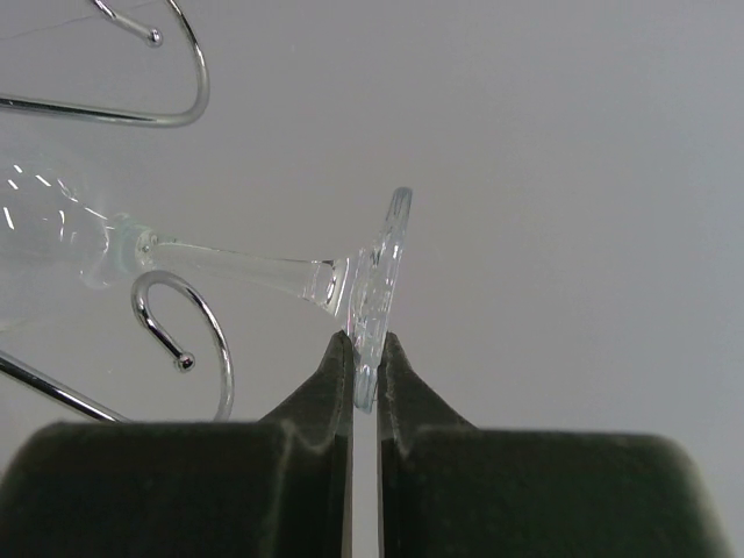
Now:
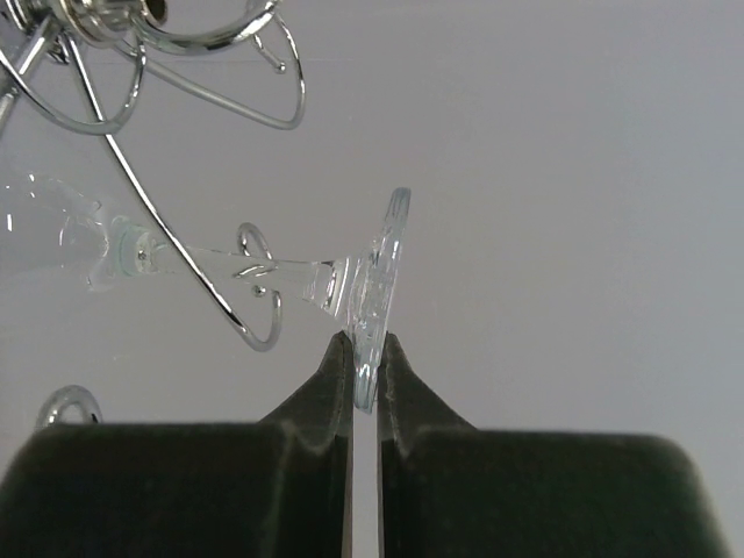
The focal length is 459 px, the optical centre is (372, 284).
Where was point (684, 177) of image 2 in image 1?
[721, 33]
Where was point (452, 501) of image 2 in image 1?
on the gripper
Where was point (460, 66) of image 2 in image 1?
out of view
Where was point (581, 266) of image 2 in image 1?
[601, 173]
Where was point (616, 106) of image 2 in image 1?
out of view
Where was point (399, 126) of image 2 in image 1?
[354, 43]
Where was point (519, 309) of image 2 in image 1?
[534, 237]
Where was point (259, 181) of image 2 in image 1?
[208, 147]
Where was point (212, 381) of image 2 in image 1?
[215, 375]
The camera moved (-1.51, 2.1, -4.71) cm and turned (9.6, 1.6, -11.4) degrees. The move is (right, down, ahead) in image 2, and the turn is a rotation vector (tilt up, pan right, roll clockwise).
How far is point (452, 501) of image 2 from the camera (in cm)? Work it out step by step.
Match in image 1: it moves with the camera, so can't triangulate
Depth by eye ~ 3.1 cm
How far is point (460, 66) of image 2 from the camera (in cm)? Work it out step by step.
Match in image 1: out of view, so can't triangulate
Depth by eye ~ 34.5 cm
